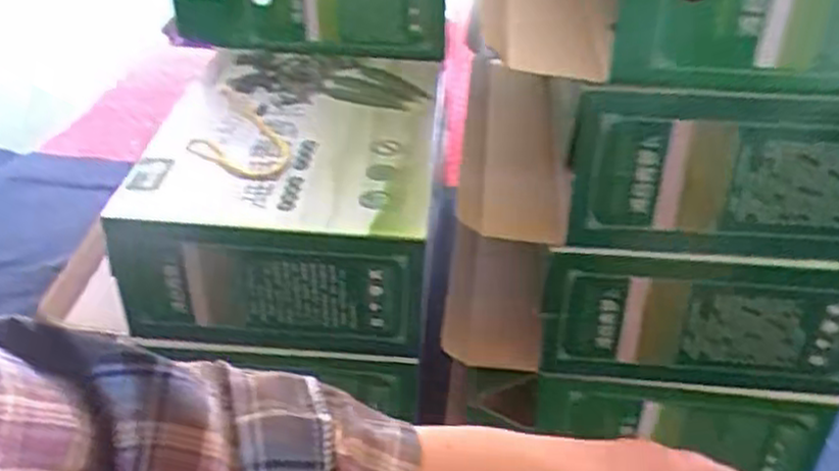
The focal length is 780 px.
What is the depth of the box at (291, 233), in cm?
80.9
